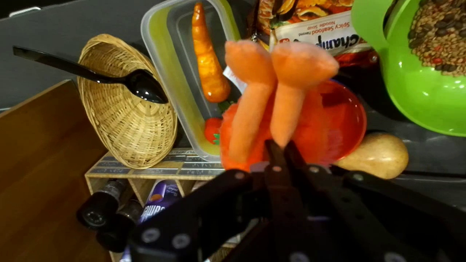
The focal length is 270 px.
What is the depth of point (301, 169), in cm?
13.0
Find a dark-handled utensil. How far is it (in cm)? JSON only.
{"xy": [144, 86], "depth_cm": 43.8}
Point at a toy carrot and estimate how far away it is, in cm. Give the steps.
Pixel: (214, 82)
Edges: (192, 18), (220, 102)
Span in pixels = √((220 − 192)² + (102 − 18)²) = 89 px
Actual span ≈ 11.8 cm
Distance from the camera = focal length × actual span / span in pixels = 270 × 11.8 / 89 = 35.8 cm
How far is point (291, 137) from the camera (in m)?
0.161
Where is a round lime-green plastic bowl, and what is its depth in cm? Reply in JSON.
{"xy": [426, 93], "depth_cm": 32.7}
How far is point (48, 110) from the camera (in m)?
0.457
